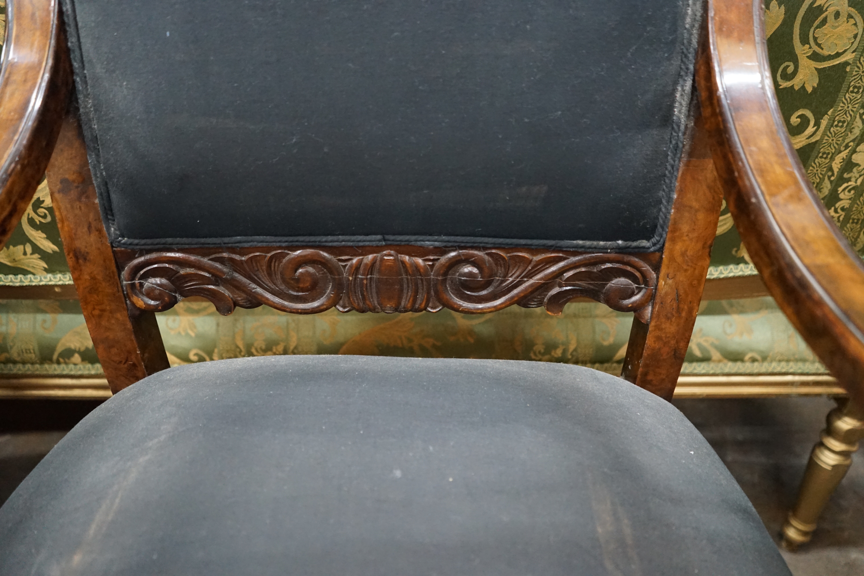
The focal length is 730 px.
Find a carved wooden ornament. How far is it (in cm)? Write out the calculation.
Pixel: (390, 279)
Opposite edges: (123, 279), (654, 283)
Apparent size = sqrt((654 - 123)^2 + (283 - 279)^2) = 531 px
Real size ≈ 40.0 cm
Distance = focal length * real size / apparent size = 730 * 40.0 / 531 = 55.0 cm
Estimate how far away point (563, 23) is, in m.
0.48
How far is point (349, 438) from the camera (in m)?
0.47
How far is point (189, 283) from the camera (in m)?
0.55
